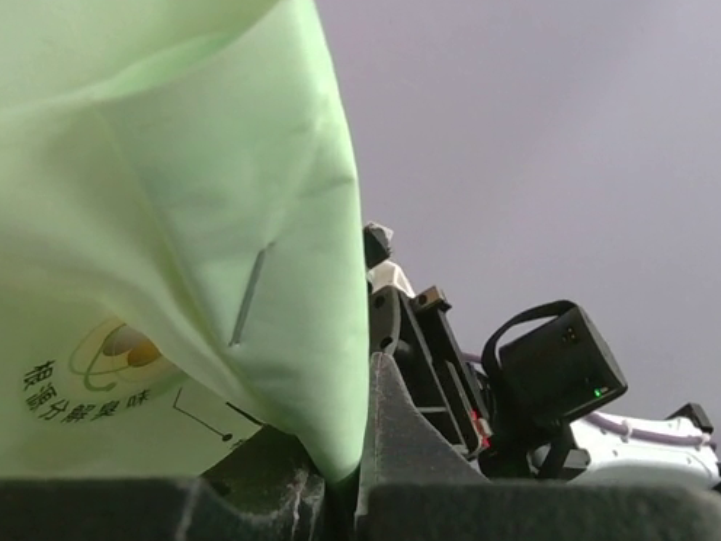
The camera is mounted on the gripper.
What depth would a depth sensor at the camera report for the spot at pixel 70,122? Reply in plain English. The camera sees the spot at pixel 70,122 at a depth of 7.6cm.
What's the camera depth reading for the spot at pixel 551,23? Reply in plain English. Measured from the camera, the spot at pixel 551,23 is 78.1cm away.
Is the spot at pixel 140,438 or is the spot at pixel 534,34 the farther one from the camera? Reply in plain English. Out of the spot at pixel 140,438 and the spot at pixel 534,34, the one further from the camera is the spot at pixel 534,34.
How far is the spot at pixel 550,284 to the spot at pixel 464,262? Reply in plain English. The distance of the spot at pixel 550,284 from the spot at pixel 464,262 is about 11.7cm.
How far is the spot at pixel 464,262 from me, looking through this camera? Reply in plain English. In this image, the depth of the spot at pixel 464,262 is roughly 84.2cm.
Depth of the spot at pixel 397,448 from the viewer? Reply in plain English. From where the picture was taken, the spot at pixel 397,448 is about 8.8cm away.
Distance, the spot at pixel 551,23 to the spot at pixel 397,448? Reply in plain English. The actual distance between the spot at pixel 551,23 and the spot at pixel 397,448 is close to 80.3cm.
